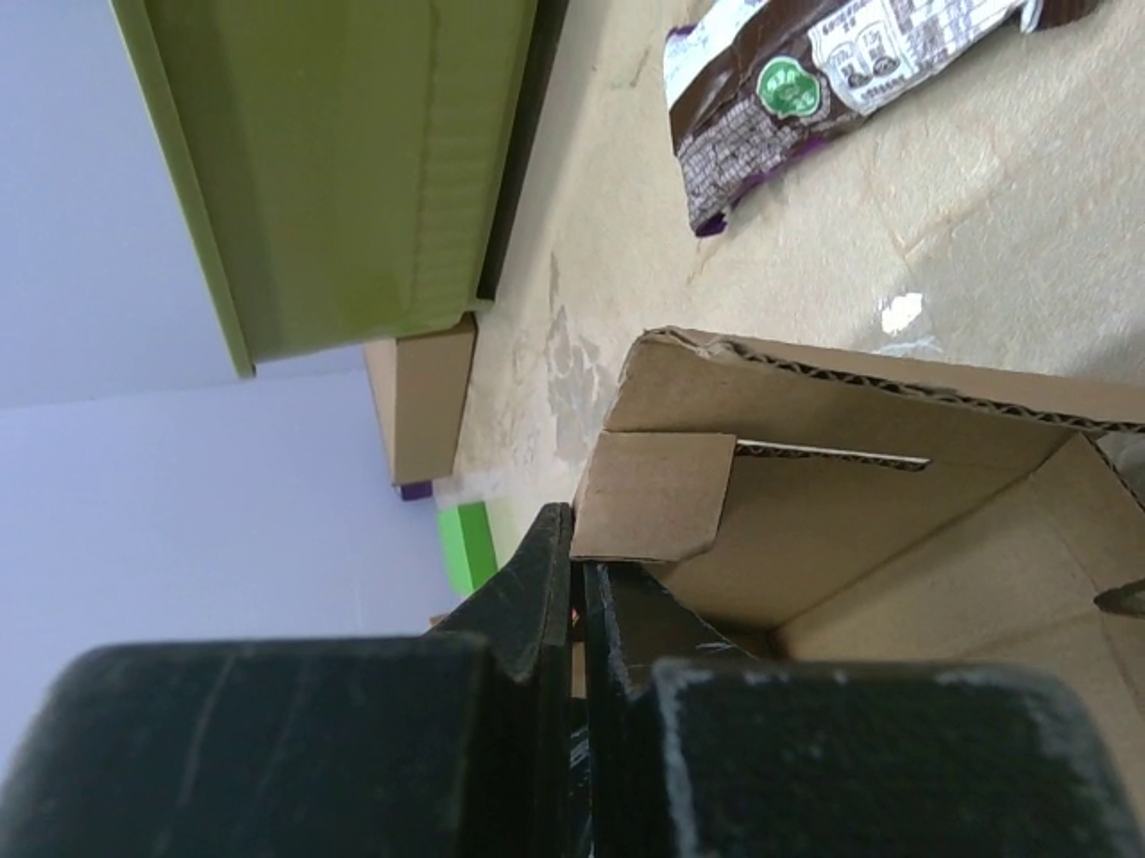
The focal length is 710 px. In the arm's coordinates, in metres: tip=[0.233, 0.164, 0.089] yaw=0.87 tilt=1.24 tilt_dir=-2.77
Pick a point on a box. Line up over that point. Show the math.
Box: pixel (916, 510)
Spot straight below the gripper: (884, 465)
Error right in the image ≈ 0.033 m
Error up in the image ≈ 0.009 m (measured parallel to the ground, though from here the point appears below the landing spot)
Image right, in the arm's axes = (cos(yaw), sin(yaw)) = (cos(0.87), sin(0.87)) = (0.645, 0.764)
Image up, in the arm's axes = (-sin(yaw), cos(yaw)) = (-0.764, 0.645)
Move = error right × image right + error up × image up = 0.033 × (0.645, 0.764) + 0.009 × (-0.764, 0.645) = (0.014, 0.031) m
Target = tip + move = (0.233, 0.164) + (0.014, 0.031) = (0.247, 0.195) m
Length of the move = √(0.014² + 0.031²) = 0.034 m
Already lined up (within 0.02 m)? 0.034 ≥ 0.02, so no
